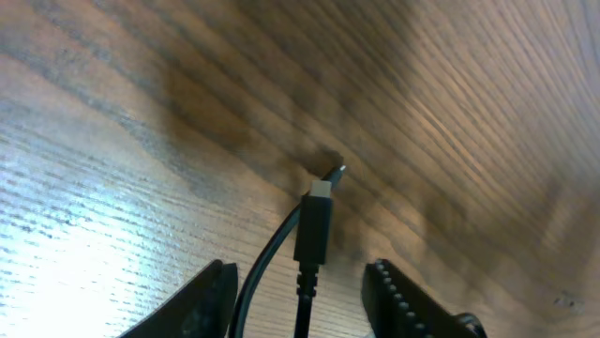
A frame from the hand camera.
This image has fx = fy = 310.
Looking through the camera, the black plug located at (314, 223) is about 10.0 cm away.
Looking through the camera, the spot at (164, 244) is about 13.0 cm away.
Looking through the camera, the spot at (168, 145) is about 11.8 cm away.
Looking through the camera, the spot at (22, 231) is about 10.7 cm away.
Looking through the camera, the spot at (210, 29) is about 11.2 cm away.
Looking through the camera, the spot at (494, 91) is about 18.3 cm away.
